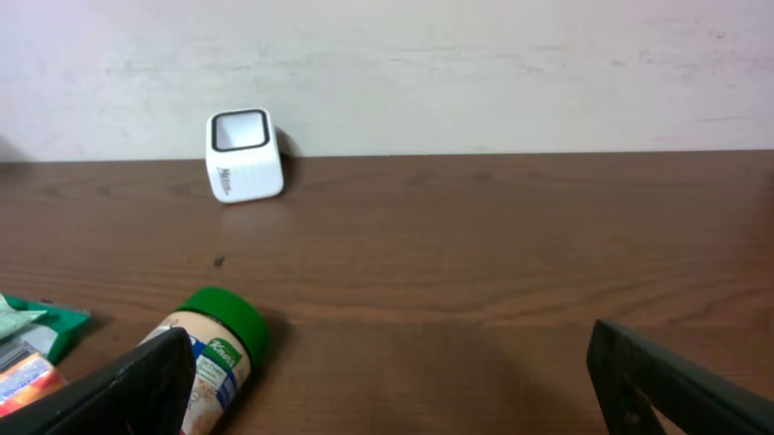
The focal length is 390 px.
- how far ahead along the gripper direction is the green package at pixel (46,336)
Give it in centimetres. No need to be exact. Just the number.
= 16
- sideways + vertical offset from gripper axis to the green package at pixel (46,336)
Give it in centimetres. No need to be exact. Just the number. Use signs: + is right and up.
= (-26, -14)
